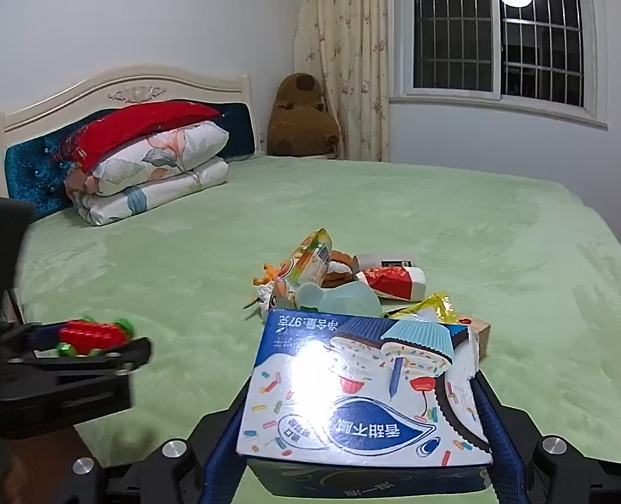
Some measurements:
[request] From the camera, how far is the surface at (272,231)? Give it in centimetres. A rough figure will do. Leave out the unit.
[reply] 73
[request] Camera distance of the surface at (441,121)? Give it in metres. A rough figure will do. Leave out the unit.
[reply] 2.14
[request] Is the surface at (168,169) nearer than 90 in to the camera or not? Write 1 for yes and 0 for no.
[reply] 1
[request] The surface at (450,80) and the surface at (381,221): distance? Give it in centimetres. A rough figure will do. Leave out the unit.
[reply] 212
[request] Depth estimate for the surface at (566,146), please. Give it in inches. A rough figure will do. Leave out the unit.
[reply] 65
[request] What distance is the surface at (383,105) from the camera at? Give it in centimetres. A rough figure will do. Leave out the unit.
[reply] 225
